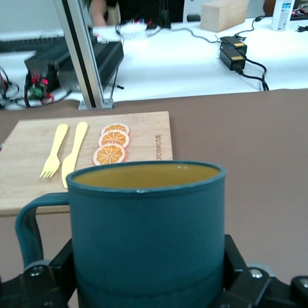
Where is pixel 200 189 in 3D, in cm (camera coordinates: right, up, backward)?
(1.8, -1.4, -9.6)

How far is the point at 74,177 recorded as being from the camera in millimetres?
133

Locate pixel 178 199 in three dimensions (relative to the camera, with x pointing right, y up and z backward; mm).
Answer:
(9, -17, -92)

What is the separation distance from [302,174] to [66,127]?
0.45m

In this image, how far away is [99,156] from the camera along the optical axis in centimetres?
43.6

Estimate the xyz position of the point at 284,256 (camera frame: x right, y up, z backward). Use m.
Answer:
(0.163, -0.128, -0.298)

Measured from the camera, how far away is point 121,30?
102.0 cm

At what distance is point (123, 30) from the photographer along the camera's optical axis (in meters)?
1.02

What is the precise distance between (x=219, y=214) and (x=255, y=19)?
1.24 metres

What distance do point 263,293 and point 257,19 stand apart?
127.1cm

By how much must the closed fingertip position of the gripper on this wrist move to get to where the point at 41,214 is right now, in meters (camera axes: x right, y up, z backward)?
(-0.170, -0.027, -0.221)

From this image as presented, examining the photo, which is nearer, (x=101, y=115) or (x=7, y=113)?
(x=101, y=115)

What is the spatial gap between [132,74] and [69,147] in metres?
0.37

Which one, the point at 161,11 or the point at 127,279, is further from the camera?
the point at 161,11

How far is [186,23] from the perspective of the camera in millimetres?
1123

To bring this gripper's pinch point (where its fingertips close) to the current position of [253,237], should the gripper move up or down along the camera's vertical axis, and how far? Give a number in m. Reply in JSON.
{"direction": "down", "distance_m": 0.048}

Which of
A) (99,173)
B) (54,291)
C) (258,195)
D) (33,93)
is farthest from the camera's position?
(33,93)

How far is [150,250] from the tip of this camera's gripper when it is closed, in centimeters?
7.6

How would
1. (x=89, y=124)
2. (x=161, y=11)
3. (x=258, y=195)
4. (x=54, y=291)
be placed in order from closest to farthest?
(x=54, y=291), (x=258, y=195), (x=89, y=124), (x=161, y=11)

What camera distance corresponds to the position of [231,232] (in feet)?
1.09

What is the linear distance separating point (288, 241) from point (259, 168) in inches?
5.30

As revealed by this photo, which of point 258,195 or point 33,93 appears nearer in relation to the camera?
point 258,195

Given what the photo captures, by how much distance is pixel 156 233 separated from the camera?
0.302 ft

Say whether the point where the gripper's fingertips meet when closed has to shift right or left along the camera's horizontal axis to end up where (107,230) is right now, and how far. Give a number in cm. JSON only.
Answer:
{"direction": "left", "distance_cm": 1.7}

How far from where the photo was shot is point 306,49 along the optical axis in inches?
31.30

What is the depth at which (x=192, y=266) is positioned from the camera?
3.92 inches

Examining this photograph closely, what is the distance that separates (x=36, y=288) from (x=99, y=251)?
0.095 ft
